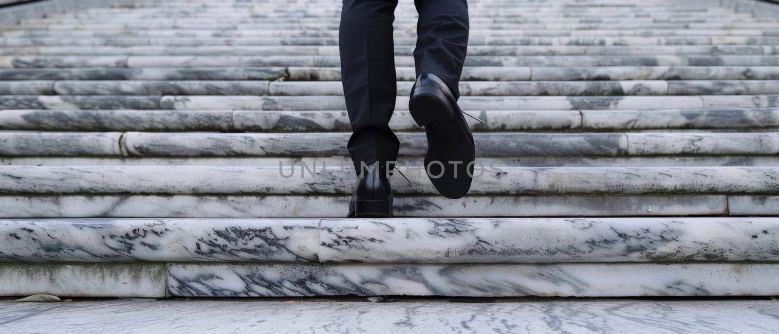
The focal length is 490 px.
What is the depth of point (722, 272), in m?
1.019
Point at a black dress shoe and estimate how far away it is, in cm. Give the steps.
Location: (444, 136)
Endpoints: (425, 73), (461, 196)
Size in the image = sqrt((461 - 425)**2 + (196 - 73)**2) = 128 px
Actual size ~ 27.0 cm
Depth = focal length * actual size / size in the image = 490 * 27.0 / 128 = 103.4 cm
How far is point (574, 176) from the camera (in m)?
1.205
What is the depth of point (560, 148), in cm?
136.4
